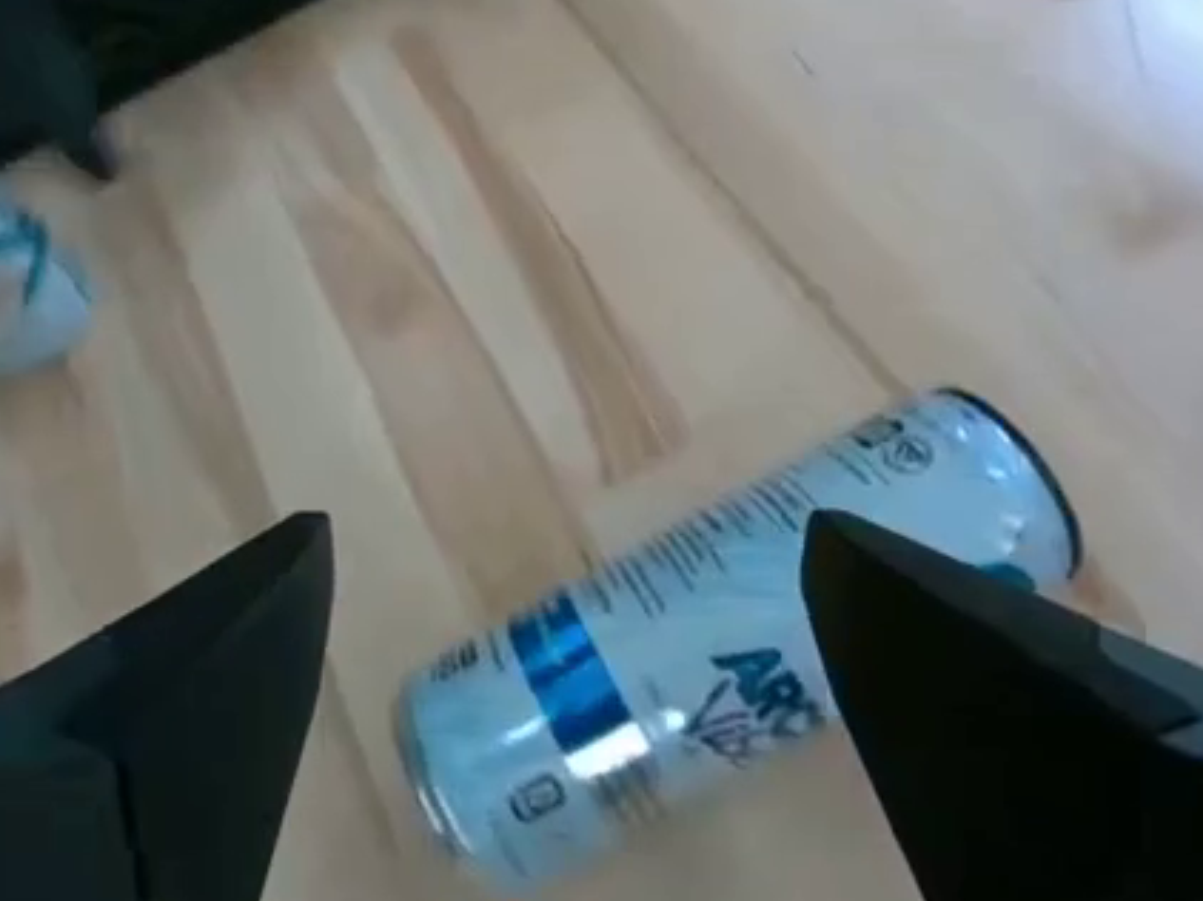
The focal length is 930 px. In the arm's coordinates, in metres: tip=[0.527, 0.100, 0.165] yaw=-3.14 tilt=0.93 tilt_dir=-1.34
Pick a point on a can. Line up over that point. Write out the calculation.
Can: pixel (736, 640)
Where the gripper would land: (695, 729)
Offset right in the image: about 0.011 m
Offset up in the image: about 0.017 m
Image right, in the arm's axes = (cos(yaw), sin(yaw)) = (cos(-3.14), sin(-3.14)) = (-1.000, -0.002)
Image up, in the arm's axes = (-sin(yaw), cos(yaw)) = (0.002, -1.000)
Move = offset right * image right + offset up * image up = 0.011 * (-1.000, -0.002) + 0.017 * (0.002, -1.000) = (-0.011, -0.017) m
Target = tip + move = (0.527, 0.100) + (-0.011, -0.017) = (0.516, 0.083) m
Distance to move = sqrt((-0.011)^2 + (-0.017)^2) = 0.02025 m
Lined up to begin with (within 0.02 m)? 0.02025 >= 0.02, so no
